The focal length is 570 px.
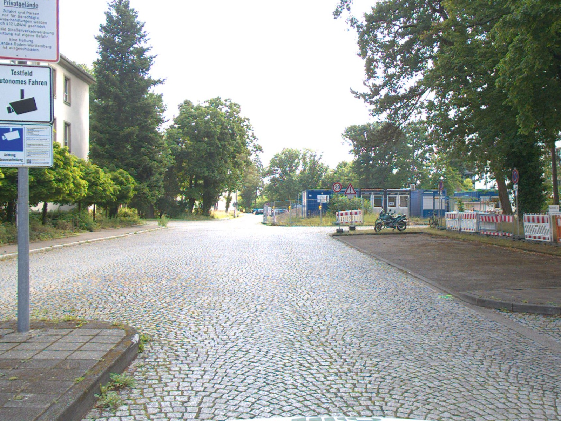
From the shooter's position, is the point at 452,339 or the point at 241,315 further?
the point at 241,315

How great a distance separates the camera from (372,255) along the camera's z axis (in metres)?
20.1

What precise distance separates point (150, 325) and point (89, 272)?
691 centimetres

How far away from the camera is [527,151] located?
84.5 ft

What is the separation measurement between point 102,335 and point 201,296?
3.92 meters

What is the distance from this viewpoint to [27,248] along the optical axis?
2297 centimetres

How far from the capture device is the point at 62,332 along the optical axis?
6110 millimetres

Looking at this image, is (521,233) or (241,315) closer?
(241,315)

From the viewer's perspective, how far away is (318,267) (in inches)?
610

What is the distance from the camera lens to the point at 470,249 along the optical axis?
2062 cm

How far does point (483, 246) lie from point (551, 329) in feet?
48.9

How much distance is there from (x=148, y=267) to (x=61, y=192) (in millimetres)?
12793

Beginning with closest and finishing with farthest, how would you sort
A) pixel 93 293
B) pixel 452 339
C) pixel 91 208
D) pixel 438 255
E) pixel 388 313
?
pixel 452 339, pixel 388 313, pixel 93 293, pixel 438 255, pixel 91 208

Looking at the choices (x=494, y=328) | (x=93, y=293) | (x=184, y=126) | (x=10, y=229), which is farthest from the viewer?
(x=184, y=126)

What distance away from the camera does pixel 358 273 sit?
1416 cm

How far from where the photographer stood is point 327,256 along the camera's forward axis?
19215 mm

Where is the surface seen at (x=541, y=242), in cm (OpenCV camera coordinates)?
(999, 118, 2124)

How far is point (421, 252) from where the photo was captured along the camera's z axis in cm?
2002

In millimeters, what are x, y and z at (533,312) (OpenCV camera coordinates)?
(4055, 1560, 8919)

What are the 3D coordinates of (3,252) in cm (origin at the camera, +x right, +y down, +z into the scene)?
(-996, 145, 2084)

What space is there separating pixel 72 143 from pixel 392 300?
40.9 metres

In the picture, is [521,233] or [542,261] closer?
[542,261]

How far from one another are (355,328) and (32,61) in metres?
4.93
